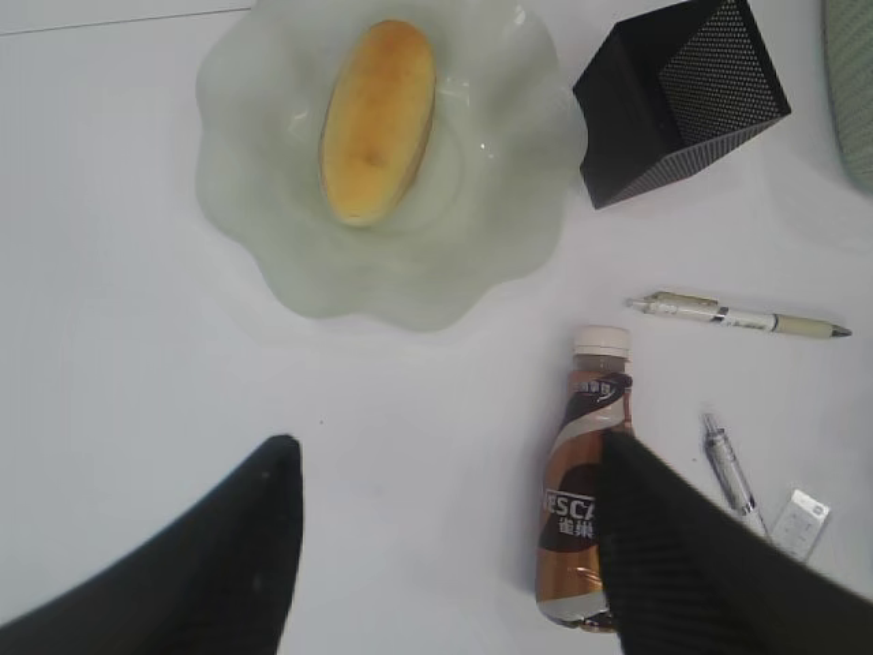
### With the white cap at column 595, row 340 as the reference, is the bread at column 379, row 112 to its left or right in the image?
A. right
B. left
B. left

### Which direction in the image, down or up, should the bread at column 379, row 112 be moved toward the plate at column 474, row 225?
A. down
B. up
A. down

### Can you tell if your hand is to the right of the plate at column 474, row 225?
A. No
B. Yes
A. No

